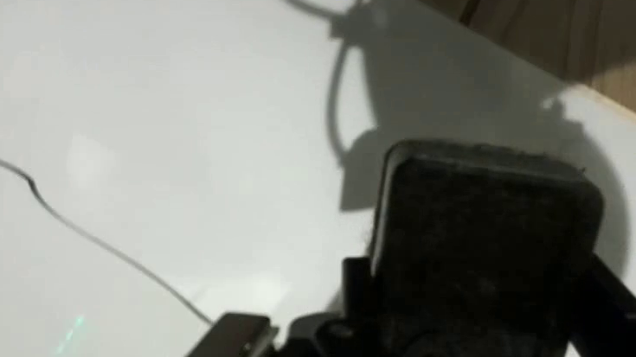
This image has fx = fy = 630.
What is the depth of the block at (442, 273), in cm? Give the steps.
True size ≈ 4.8 cm
Edges: (369, 255), (565, 305)
Size in pixels = sqrt((565 - 369)^2 + (305 - 255)^2) = 202 px
Distance from the camera = focal length * true size / size in pixels = 630 * 4.8 / 202 = 15.0 cm
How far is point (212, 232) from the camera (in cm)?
36.2
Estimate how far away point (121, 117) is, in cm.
37.0
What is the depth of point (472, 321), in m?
0.151
